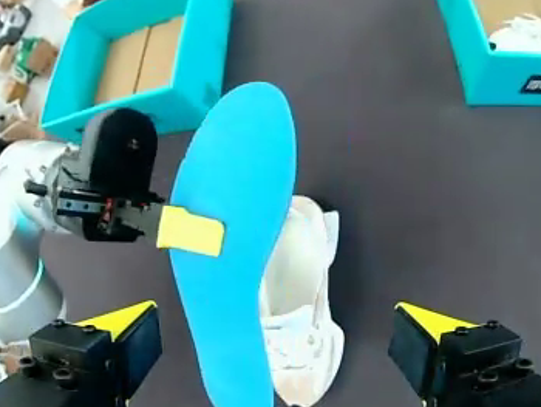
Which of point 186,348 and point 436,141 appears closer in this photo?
point 436,141

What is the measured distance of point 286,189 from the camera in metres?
0.19

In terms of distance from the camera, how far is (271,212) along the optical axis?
0.19 metres

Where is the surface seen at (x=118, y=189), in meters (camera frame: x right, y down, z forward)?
(-0.125, -0.011, 0.247)

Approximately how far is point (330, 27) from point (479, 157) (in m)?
0.34

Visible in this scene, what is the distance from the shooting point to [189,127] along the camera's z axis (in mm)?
554

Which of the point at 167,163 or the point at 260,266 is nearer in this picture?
the point at 260,266

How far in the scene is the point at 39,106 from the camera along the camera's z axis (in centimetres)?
211.7

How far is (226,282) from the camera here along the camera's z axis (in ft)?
0.65

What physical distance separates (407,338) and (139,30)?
820mm

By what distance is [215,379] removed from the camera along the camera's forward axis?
0.718 feet

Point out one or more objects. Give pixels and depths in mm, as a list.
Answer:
- insole [232, 245]: 198 mm

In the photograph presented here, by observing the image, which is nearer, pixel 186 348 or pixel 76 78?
pixel 186 348

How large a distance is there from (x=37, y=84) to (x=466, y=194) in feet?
10.26

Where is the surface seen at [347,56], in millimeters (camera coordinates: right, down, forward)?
(126, -242, 489)

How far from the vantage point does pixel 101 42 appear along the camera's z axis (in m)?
0.67

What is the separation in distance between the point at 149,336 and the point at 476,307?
0.43 meters

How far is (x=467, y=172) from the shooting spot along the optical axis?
40.1cm
